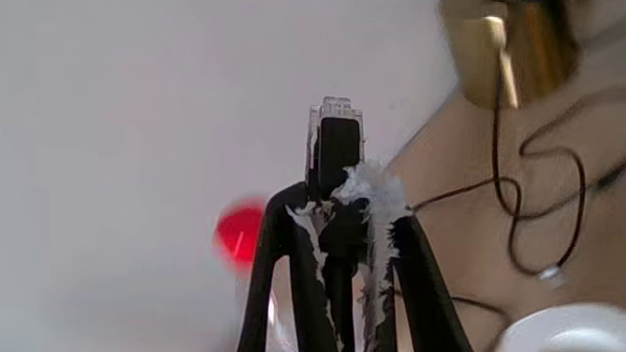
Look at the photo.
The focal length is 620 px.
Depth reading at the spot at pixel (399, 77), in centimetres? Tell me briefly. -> Depth: 67.4 cm.
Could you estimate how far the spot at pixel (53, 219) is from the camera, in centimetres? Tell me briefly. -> Roughly 43.1 cm.
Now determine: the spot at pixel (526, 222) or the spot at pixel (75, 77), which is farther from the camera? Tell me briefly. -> The spot at pixel (526, 222) is farther.
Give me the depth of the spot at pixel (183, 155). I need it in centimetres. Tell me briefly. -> About 50.2 cm from the camera.
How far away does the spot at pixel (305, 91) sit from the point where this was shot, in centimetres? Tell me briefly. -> The camera is 58.6 cm from the spot at pixel (305, 91).
